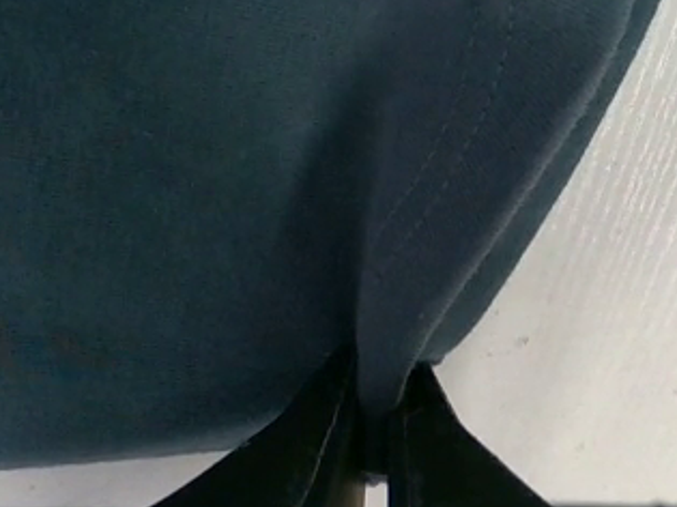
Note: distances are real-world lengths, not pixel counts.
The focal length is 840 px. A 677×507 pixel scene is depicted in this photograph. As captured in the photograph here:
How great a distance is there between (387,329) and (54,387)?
0.183 ft

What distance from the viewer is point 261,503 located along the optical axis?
84mm

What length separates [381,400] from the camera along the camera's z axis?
5.35 inches

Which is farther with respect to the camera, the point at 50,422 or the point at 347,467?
the point at 50,422

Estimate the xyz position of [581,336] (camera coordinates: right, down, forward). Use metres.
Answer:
(0.048, 0.016, 0.162)

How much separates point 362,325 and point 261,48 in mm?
47

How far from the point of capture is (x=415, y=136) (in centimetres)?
13.2

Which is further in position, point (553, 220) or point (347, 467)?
point (553, 220)

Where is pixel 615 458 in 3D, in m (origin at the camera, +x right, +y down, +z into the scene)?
(0.062, 0.046, 0.182)

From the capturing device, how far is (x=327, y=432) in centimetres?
10.8

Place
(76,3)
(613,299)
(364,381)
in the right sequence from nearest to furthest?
(76,3) → (364,381) → (613,299)

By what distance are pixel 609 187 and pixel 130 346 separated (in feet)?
0.29

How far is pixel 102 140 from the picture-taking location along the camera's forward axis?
0.413 ft

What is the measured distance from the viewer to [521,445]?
172mm

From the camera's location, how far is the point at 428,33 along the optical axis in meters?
0.13

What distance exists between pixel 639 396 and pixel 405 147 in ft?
0.27

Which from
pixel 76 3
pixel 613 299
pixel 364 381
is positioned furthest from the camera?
pixel 613 299

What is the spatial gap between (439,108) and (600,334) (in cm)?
6.2

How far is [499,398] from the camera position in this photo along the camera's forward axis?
0.538 feet

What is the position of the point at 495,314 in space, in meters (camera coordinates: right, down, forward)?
(0.029, 0.011, 0.154)

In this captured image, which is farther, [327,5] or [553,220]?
[553,220]

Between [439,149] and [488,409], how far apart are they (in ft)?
0.19

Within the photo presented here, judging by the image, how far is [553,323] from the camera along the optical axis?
0.520 ft
